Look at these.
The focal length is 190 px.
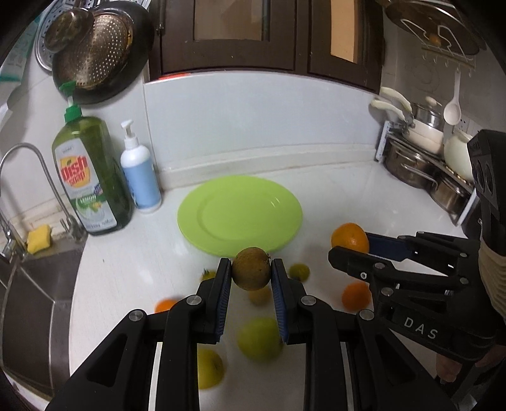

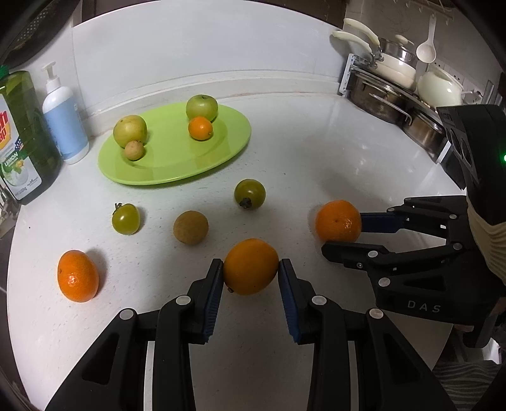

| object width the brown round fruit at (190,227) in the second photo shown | 27 millimeters |
